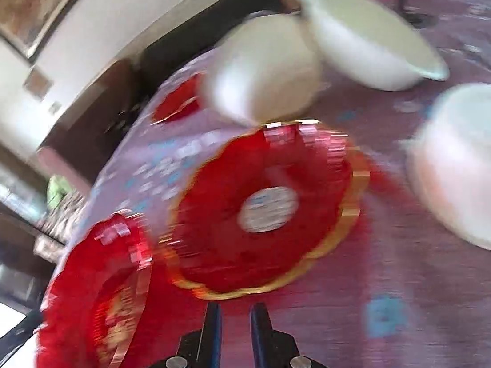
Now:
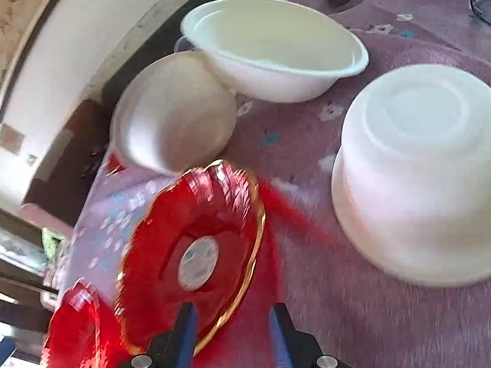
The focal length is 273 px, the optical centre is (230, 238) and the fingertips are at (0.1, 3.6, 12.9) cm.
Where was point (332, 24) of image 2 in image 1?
[419, 34]
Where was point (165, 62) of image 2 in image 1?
[269, 19]
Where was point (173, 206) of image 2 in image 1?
[248, 153]
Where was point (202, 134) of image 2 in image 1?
[292, 93]
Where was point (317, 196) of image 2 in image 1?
[397, 168]
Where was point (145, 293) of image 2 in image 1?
[202, 231]
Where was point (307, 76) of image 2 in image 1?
[404, 67]
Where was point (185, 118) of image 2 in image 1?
[285, 74]
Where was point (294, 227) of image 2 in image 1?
[378, 189]
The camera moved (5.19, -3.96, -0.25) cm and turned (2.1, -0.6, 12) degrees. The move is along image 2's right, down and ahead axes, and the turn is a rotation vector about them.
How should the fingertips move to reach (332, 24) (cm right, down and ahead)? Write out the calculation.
Same point in image 1: (419, 34)
Lens distortion: too large to triangulate
Depth by eye ≈ 17.4 cm
Right of the camera ≈ 9.1 cm
Down from the camera ≈ -19.1 cm
Offset = (right, down, depth) - fingertips = (9.1, -19.1, 17.4) - (0.1, 3.6, 12.9) = (9.0, -22.7, 4.5) cm
Between the fingers? no
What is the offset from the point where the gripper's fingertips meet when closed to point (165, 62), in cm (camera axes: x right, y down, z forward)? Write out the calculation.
Same point in image 1: (269, 19)
Lens distortion: too large to triangulate
Depth by eye ≈ 17.3 cm
Right of the camera ≈ -5.0 cm
Down from the camera ≈ -13.5 cm
Offset = (right, down, depth) - fingertips = (-5.0, -13.5, 17.3) - (0.1, 3.6, 12.9) = (-5.1, -17.1, 4.4) cm
Between the fingers? no
